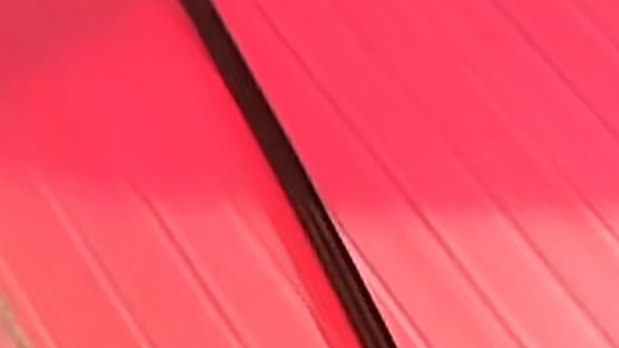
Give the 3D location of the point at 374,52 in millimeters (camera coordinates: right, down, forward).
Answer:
(27, -51, 572)

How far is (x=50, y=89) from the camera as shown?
0.56 m

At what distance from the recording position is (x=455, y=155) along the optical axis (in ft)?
1.79

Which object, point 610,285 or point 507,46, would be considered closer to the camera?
point 610,285

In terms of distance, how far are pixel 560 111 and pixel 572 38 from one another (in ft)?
0.13

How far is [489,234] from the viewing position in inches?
20.50

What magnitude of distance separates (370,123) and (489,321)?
10.0cm

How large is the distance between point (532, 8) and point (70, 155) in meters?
0.21

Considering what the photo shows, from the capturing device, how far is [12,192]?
53.8 centimetres

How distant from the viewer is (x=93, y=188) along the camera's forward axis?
0.54 m

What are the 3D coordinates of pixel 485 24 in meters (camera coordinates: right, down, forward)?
(0.075, -0.064, 0.580)

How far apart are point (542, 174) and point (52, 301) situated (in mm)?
198

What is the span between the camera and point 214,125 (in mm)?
560

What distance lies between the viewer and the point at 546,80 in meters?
0.57

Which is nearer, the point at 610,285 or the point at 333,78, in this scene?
the point at 610,285

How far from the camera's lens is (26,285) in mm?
512

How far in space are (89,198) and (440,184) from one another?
0.14 meters

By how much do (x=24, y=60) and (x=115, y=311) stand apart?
0.401 feet

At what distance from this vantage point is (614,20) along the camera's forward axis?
1.900 ft

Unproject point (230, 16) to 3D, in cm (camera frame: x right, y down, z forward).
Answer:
(-3.3, -6.6, 57.4)
